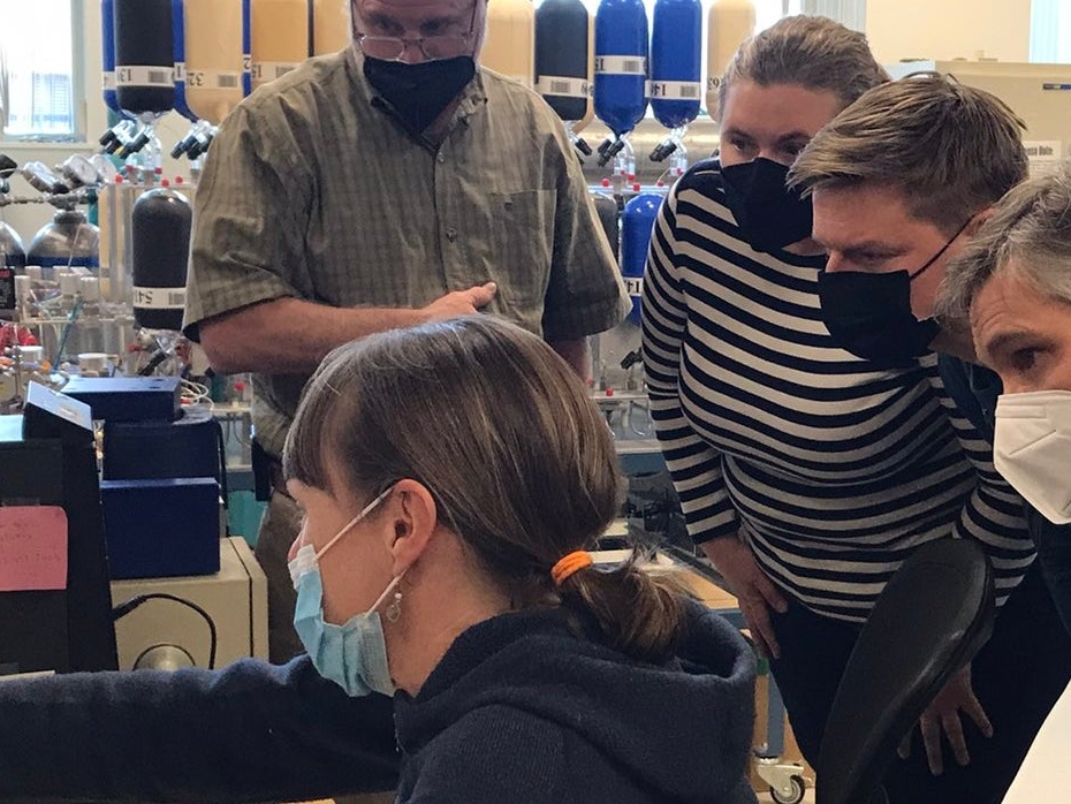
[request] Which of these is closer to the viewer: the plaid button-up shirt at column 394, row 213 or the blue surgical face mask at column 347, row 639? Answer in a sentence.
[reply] The blue surgical face mask is in front.
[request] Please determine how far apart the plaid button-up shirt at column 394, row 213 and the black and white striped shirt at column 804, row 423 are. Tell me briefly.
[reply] Roughly 2 feet in a straight line.
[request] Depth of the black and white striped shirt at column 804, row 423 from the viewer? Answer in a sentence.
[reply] The camera is 8 feet from the black and white striped shirt at column 804, row 423.
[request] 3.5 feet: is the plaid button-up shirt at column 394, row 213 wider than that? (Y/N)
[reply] N
